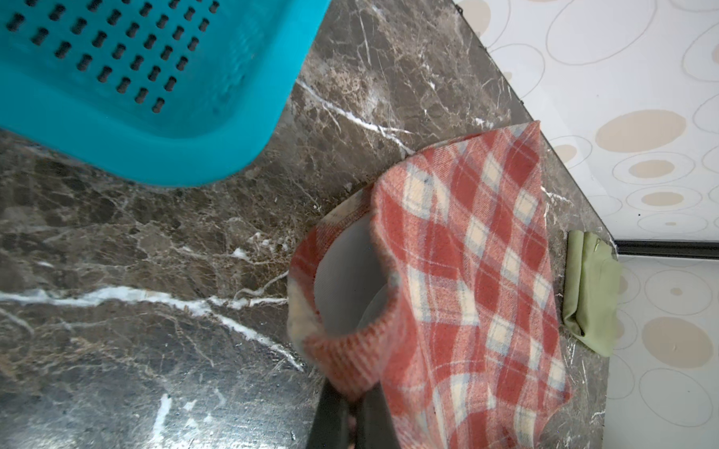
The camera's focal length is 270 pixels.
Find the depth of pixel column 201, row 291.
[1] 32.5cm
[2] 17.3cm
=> 2
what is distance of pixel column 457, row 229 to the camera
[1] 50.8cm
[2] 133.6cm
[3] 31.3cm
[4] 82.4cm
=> 3
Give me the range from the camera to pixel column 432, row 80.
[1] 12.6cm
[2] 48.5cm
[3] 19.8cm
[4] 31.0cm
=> 4
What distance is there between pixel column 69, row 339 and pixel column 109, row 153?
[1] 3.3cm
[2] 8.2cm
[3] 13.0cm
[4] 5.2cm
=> 3
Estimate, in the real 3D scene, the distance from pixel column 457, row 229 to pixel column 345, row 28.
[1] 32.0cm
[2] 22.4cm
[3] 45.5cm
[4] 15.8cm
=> 2
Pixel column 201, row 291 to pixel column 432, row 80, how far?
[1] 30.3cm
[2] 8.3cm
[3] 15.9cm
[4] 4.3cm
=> 1
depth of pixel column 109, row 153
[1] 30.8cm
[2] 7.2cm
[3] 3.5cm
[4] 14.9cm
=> 2
